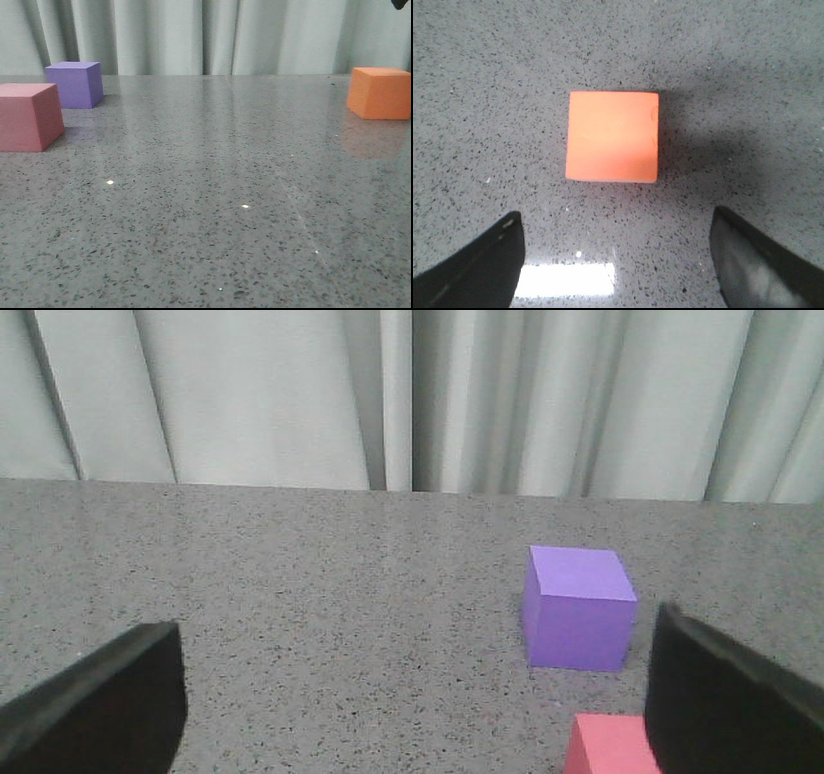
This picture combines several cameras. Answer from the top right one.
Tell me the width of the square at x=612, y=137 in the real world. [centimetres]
6.0 cm
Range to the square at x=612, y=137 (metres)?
0.211 m
